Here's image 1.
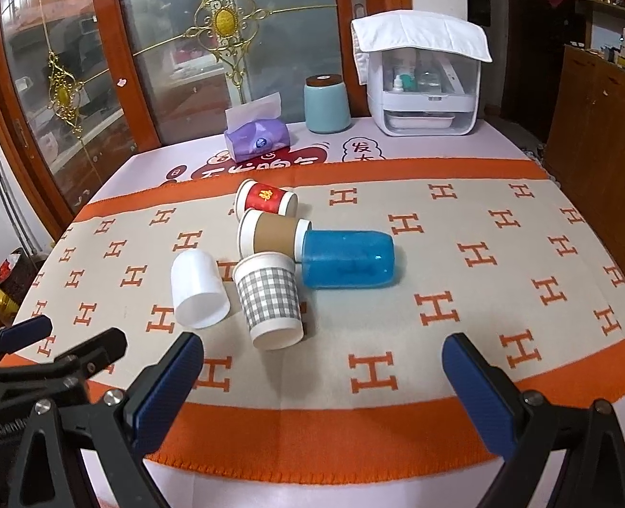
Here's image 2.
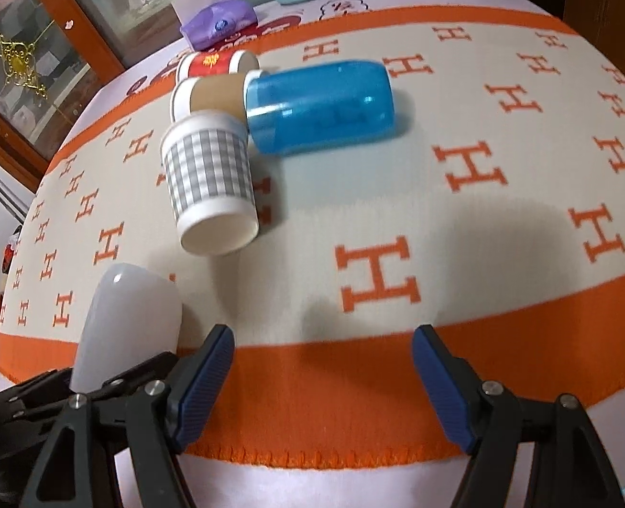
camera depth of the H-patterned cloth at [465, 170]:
18.1 cm
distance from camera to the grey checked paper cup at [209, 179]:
16.4 cm
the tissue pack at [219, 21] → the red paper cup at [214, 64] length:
26.8 cm
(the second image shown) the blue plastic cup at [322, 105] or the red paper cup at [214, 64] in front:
The blue plastic cup
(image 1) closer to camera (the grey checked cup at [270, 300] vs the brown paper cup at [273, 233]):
The grey checked cup
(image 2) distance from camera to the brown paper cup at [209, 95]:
21.3 cm
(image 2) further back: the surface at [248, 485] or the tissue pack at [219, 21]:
The tissue pack at [219, 21]
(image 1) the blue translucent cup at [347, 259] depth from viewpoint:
31.6 cm
